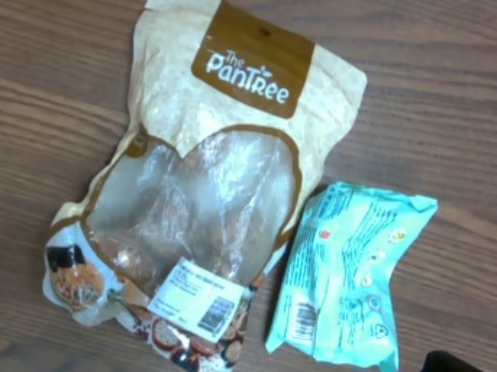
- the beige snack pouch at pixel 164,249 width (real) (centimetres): 11.9
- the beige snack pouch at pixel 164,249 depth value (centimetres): 27.4
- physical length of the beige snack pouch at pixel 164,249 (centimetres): 21.3
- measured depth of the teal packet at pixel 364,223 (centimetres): 28.5
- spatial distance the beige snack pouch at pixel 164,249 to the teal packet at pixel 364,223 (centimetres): 12.2
